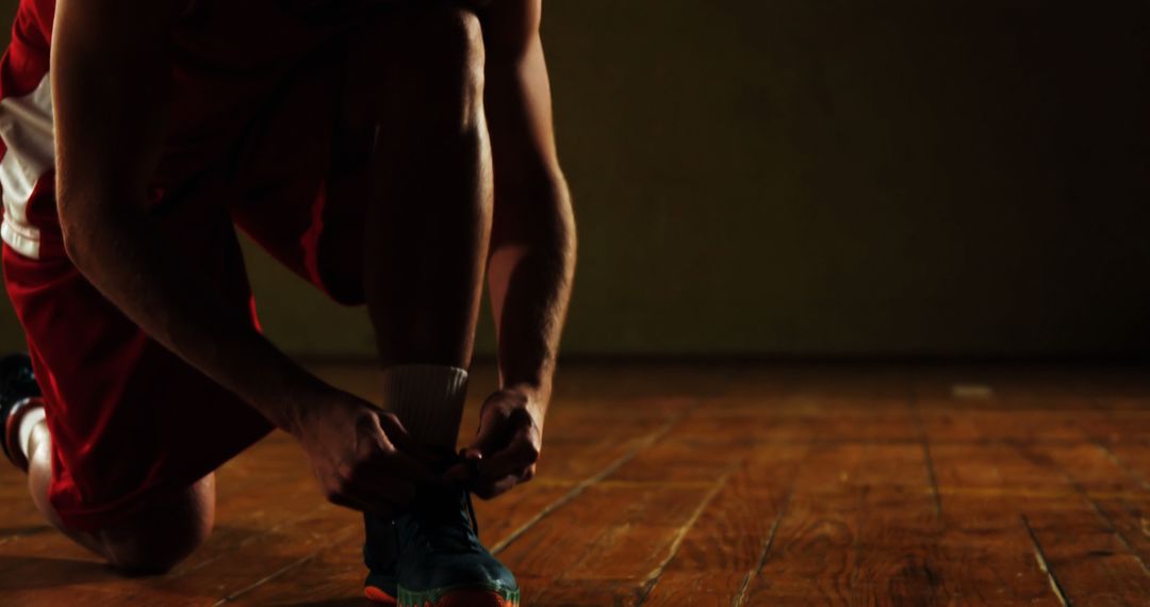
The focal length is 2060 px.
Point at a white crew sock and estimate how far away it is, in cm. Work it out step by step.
Location: (427, 400)
Edges: (393, 366), (458, 435)
Apparent size = sqrt((458 - 393)**2 + (435 - 366)**2) = 95 px
Physical size ~ 9.0 cm
Depth = focal length * physical size / apparent size = 2060 * 9.0 / 95 = 195.2 cm
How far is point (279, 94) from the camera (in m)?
2.345
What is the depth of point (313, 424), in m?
1.813
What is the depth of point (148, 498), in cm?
234.1
